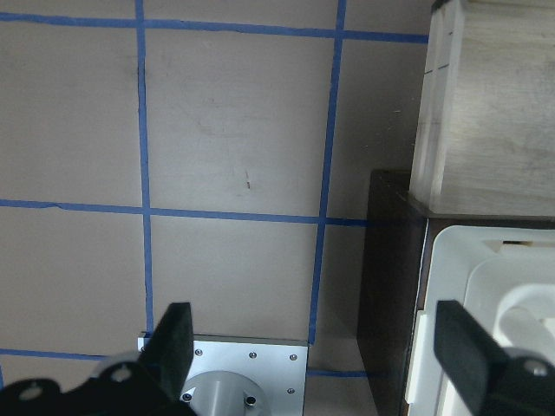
Q1. Along the viewing direction, how far away is the surface at (408, 127)?
A1. Approximately 516 mm.

Q2. For this image, determine the depth of the surface at (156, 214).
A2. Approximately 549 mm.

Q3. Find the depth of the surface at (105, 192).
A3. Approximately 541 mm.

